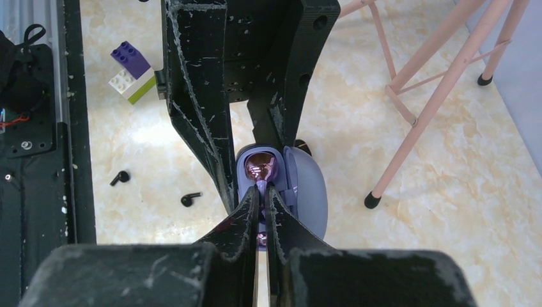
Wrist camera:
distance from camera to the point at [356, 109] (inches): 18.5
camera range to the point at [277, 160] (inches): 5.9
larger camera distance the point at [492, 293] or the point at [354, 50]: point at [354, 50]
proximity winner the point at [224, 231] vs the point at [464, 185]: point at [224, 231]
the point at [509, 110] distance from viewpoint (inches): 18.7
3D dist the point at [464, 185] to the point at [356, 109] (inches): 8.3
